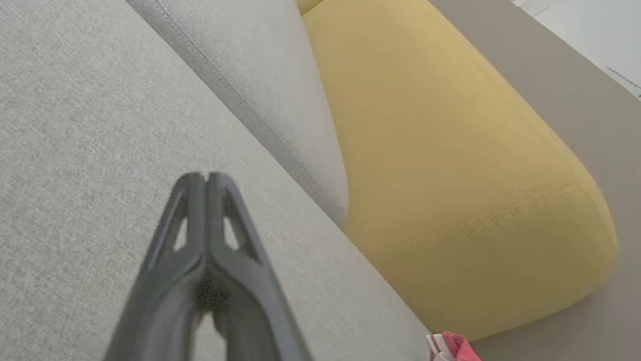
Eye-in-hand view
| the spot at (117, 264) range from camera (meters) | 0.22 |
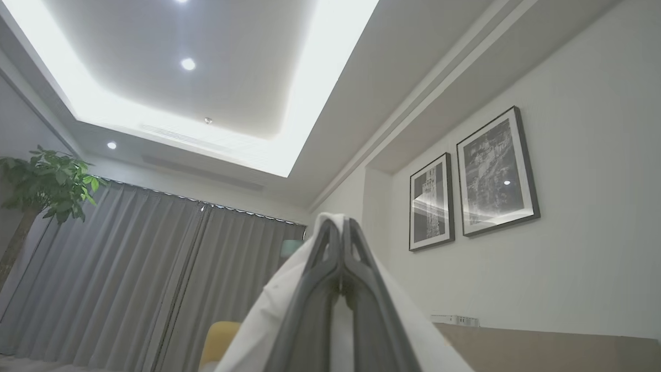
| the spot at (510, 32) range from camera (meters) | 1.26 |
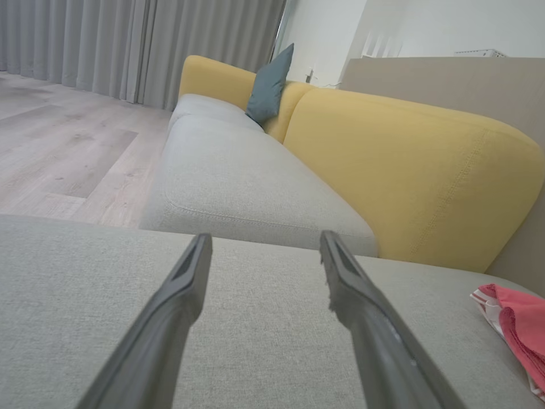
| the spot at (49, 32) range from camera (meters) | 2.79 |
